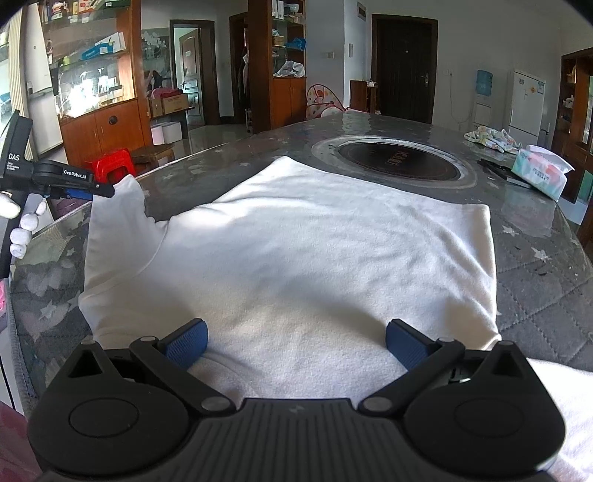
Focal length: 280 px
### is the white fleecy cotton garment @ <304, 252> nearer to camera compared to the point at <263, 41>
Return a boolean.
true

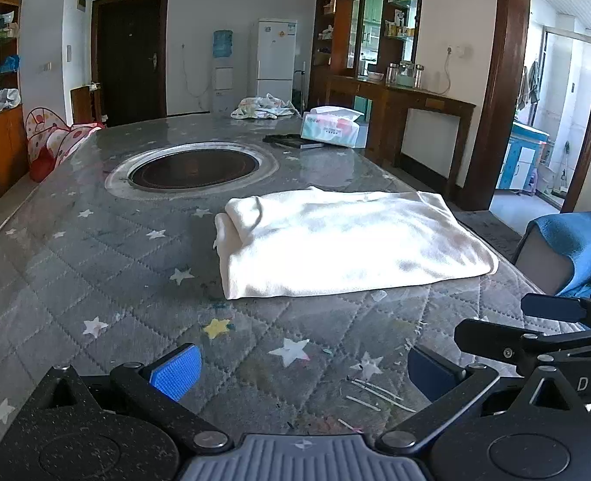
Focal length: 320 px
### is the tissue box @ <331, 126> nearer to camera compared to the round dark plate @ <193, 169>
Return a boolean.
false

